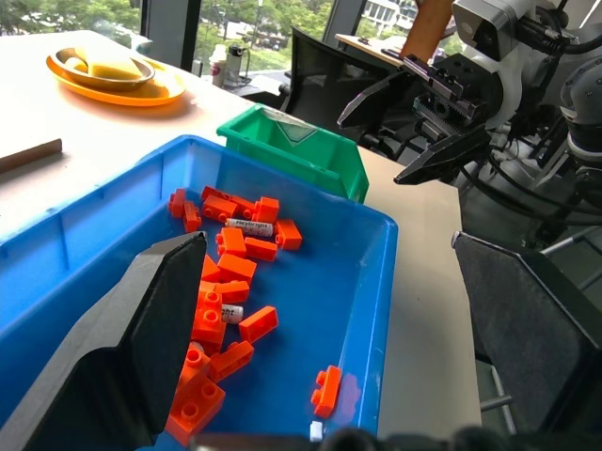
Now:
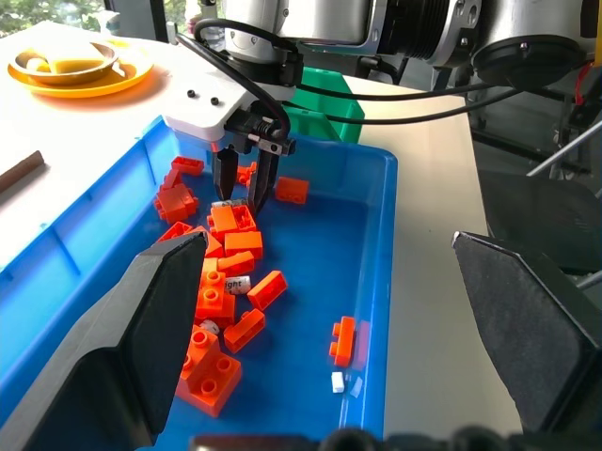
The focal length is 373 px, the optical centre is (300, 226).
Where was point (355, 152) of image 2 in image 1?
[359, 212]
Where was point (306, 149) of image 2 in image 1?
[314, 200]
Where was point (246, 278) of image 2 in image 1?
[239, 308]
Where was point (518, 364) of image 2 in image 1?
on the gripper
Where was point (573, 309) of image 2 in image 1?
on the gripper
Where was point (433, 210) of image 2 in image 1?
[421, 282]
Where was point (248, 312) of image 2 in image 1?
[237, 343]
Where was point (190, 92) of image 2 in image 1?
moved
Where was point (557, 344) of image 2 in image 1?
on the gripper
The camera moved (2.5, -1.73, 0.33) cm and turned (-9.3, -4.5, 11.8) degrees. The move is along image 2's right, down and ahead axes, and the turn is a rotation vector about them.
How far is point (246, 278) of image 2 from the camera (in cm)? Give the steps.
In image 1: (239, 308)
Lens distortion: small
With the camera's turn undone = (239, 308) rotated by (9.3, 4.5, -11.8) degrees = (281, 254)
Shift in x = 281 - 246 = 35 px
Pixels from centre = 281 - 300 = -19 px
Depth = (focal length · move right - pixels from centre · move ahead) / shift = (373 · 2.5 - (-19) · 0.33) / 35 = (932.5 - (-6.27)) / 35 = 938.77 / 35 = 26.8 cm
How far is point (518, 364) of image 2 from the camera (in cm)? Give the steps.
In image 1: it moves with the camera, so can't triangulate
Estimated depth ≈ 7.4 cm
